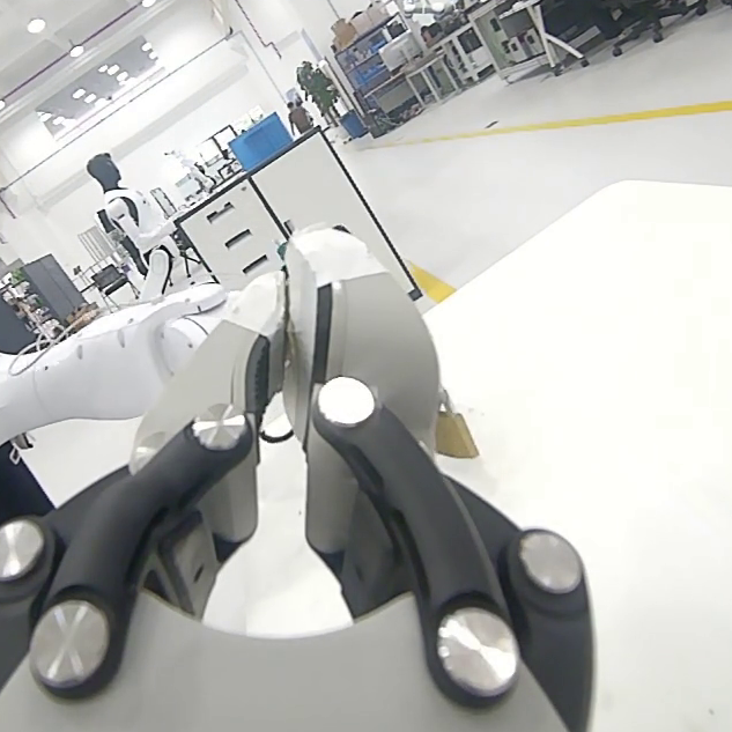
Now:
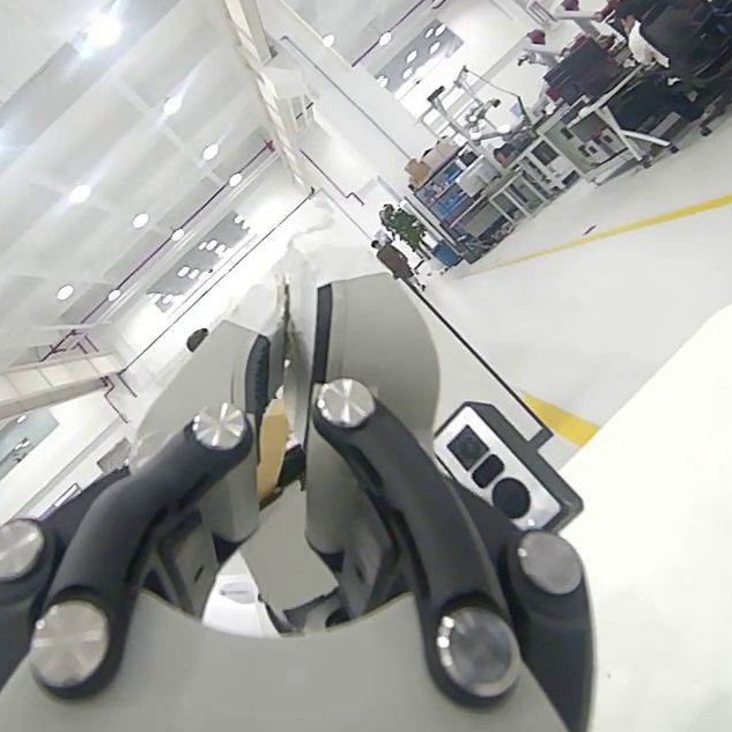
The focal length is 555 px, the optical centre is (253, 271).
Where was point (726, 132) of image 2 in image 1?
[634, 57]
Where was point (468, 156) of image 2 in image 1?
[396, 28]
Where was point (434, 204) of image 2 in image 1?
[352, 70]
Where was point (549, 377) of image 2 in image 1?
[430, 249]
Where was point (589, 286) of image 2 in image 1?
[471, 174]
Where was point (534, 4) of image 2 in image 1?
out of view
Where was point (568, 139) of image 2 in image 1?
[495, 31]
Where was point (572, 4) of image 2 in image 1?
out of view
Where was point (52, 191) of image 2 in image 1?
out of view
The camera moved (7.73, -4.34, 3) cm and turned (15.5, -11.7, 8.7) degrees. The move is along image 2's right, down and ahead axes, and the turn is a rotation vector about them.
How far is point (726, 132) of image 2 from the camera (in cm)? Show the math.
In image 1: (634, 57)
Lens distortion: too large to triangulate
Estimated depth: about 382.0 cm
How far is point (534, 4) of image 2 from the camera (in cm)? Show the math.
In image 1: out of view, so can't triangulate
Estimated depth: about 675.9 cm
